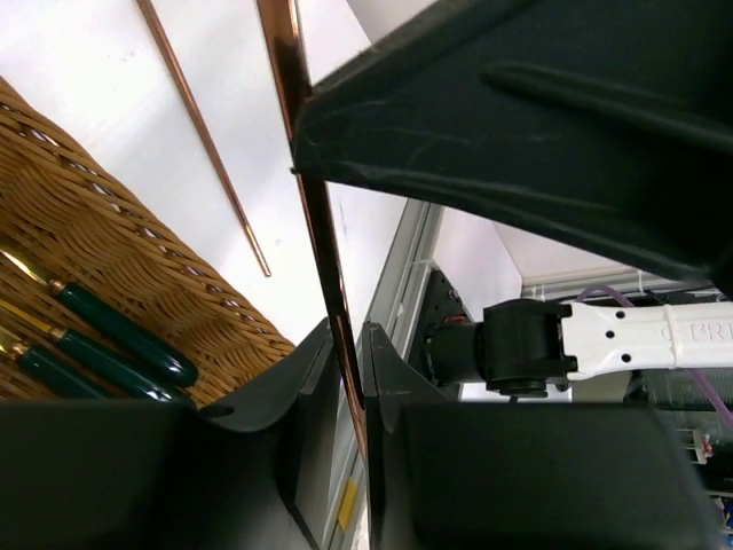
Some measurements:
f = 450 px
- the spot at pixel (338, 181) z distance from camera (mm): 84
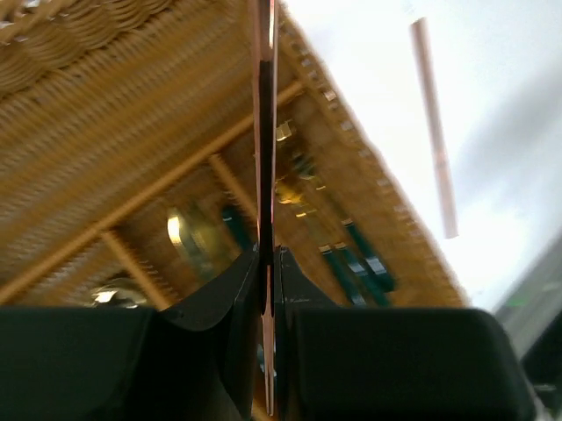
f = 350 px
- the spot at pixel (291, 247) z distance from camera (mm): 304
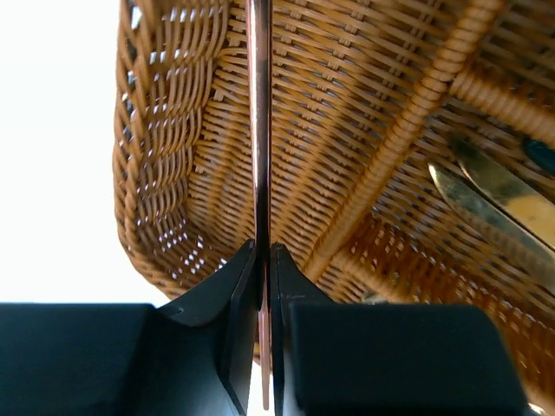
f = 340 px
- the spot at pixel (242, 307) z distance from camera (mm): 92
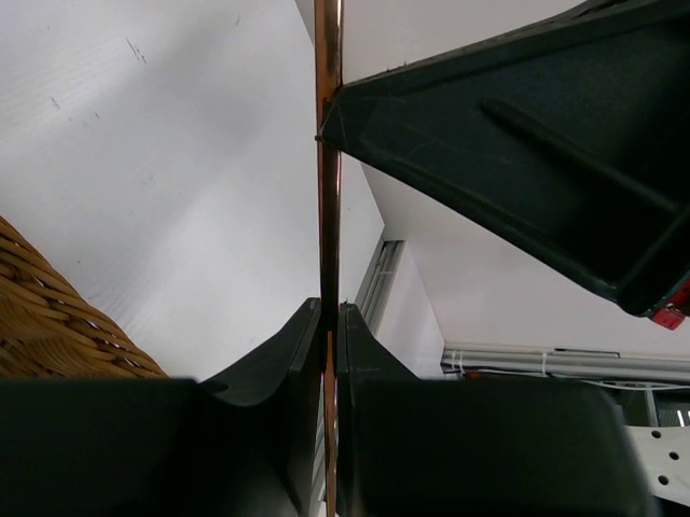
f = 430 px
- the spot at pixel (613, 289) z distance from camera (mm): 98
